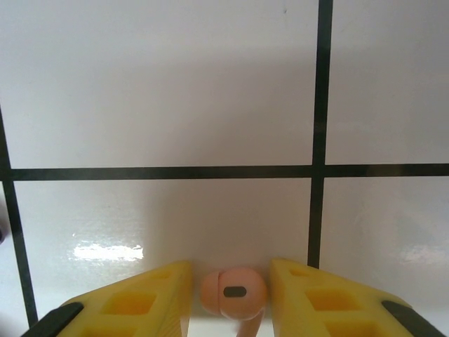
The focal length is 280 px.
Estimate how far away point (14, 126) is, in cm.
8.6
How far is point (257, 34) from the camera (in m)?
0.08
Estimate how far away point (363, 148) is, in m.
0.08
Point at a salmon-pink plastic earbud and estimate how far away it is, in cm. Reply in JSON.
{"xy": [233, 293], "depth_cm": 8.7}
